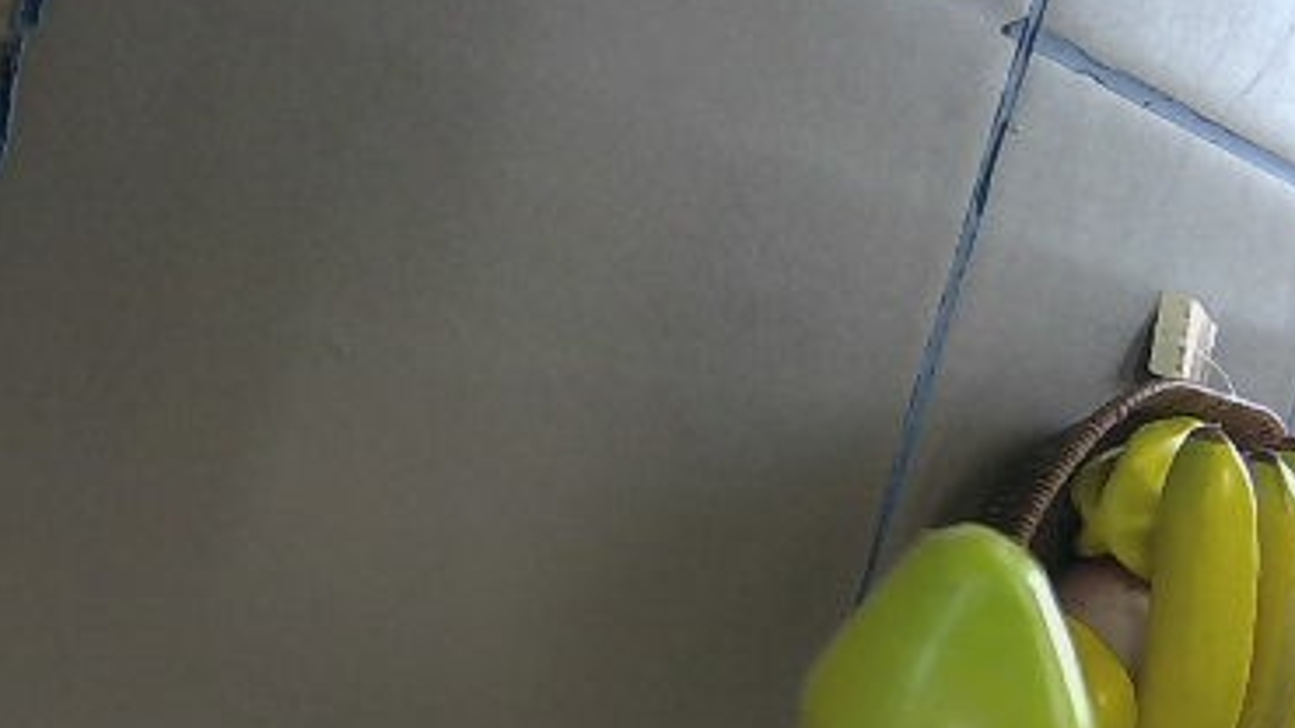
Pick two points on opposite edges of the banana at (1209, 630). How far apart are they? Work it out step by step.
Physical size ≈ 4.0 cm
Edge pixels: (1150, 622), (1250, 637)
Size in pixels = sqrt((1250 - 1150)^2 + (637 - 622)^2) = 101 px
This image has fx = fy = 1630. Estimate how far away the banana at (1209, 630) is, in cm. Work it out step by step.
Depth = focal length * physical size / size in pixels = 1630 * 4.0 / 101 = 64.6 cm
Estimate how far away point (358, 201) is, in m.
0.427
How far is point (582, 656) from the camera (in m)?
0.536
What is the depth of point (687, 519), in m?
0.559
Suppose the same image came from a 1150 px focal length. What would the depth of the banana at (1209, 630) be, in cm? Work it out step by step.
Depth = focal length * physical size / size in pixels = 1150 * 4.0 / 101 = 45.5 cm
